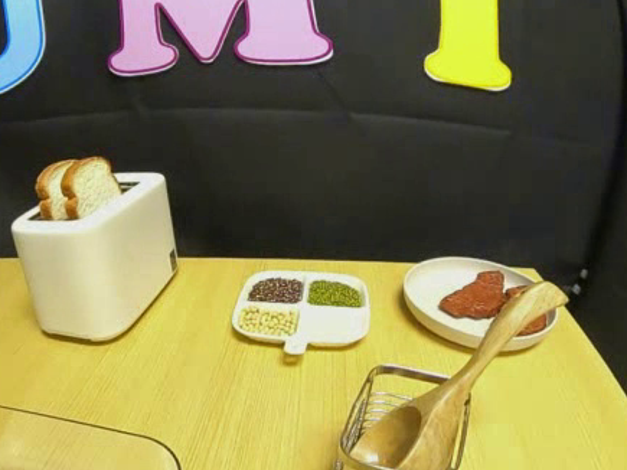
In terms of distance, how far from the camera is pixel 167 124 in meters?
0.693

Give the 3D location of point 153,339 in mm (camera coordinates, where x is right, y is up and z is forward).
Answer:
(-179, -133, 486)

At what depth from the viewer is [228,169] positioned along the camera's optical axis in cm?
73.3

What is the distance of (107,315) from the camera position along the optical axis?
465mm

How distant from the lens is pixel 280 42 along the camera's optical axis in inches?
26.16

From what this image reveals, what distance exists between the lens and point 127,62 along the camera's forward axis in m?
0.644

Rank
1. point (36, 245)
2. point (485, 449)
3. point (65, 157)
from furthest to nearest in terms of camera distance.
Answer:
point (65, 157)
point (36, 245)
point (485, 449)

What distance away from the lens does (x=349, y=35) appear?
670 mm

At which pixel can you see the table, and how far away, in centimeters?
[224,413], 37.6 centimeters

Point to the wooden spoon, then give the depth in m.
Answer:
(453, 392), 0.259 m

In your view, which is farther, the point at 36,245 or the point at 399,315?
the point at 399,315

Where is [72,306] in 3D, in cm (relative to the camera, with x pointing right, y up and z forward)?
(-26.1, -8.4, 44.9)

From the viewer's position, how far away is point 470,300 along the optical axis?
1.829ft

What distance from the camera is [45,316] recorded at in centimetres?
46.2

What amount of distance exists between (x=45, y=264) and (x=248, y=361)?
24.8 centimetres

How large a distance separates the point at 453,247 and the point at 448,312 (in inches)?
12.24

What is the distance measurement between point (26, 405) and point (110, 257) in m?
0.199

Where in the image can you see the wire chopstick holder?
(397,449)

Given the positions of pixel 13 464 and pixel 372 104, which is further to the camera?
pixel 372 104

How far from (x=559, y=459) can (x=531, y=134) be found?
63.7 centimetres

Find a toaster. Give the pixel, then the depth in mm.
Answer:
(97, 254), 439 mm
